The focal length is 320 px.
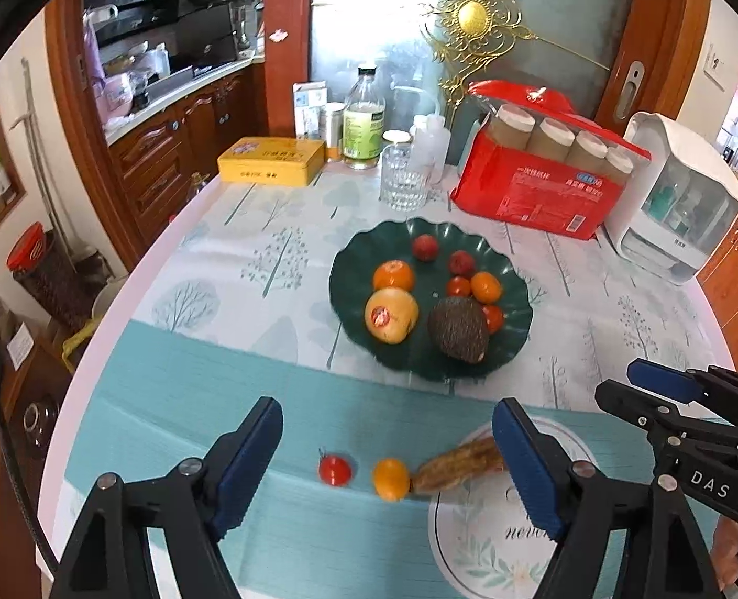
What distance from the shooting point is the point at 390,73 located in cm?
52.7

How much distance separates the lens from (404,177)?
0.466 meters

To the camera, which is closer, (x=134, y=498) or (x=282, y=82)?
(x=134, y=498)

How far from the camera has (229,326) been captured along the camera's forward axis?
0.343m

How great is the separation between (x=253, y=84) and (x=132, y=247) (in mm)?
1371

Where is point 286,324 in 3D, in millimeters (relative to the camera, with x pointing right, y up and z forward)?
(-92, -28, 349)

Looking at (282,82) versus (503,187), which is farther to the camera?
(282,82)

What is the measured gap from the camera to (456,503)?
239 millimetres

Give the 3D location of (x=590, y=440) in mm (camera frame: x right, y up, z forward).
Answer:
(248, -155, 274)

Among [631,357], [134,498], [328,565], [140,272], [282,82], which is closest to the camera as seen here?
[134,498]

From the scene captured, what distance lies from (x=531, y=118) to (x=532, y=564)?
53.5 centimetres

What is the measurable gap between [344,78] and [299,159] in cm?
23.0

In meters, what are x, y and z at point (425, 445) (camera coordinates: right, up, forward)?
(0.052, -0.135, 0.274)

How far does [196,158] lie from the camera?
1.393 meters

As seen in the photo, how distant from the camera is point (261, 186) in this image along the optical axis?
20.80 inches

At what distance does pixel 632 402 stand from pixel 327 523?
24.6 cm

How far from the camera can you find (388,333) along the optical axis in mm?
310

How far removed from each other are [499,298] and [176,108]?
1571 mm

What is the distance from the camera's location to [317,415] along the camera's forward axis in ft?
0.944

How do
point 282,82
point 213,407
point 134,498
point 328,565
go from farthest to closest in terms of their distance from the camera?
point 282,82, point 213,407, point 328,565, point 134,498

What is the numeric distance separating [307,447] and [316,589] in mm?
135

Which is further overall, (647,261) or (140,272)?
(647,261)

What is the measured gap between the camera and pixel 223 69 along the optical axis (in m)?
1.349
